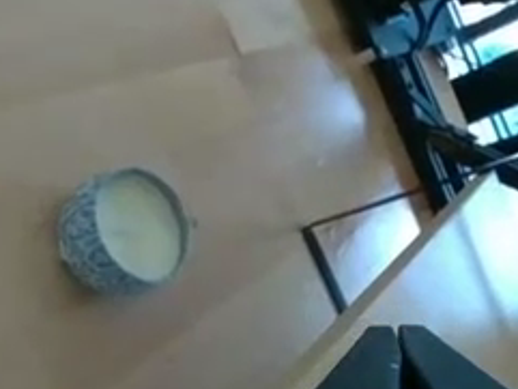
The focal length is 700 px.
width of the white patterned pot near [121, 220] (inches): 2.6
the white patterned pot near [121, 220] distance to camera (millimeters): 331
